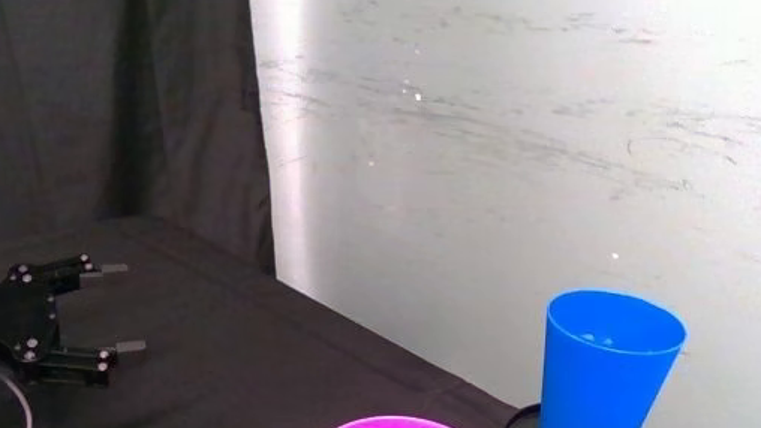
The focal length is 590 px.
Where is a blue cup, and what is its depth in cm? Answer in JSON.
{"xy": [619, 325], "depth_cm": 30.8}
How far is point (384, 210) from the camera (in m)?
0.942
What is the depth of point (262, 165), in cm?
98.2
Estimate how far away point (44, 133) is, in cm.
77.8
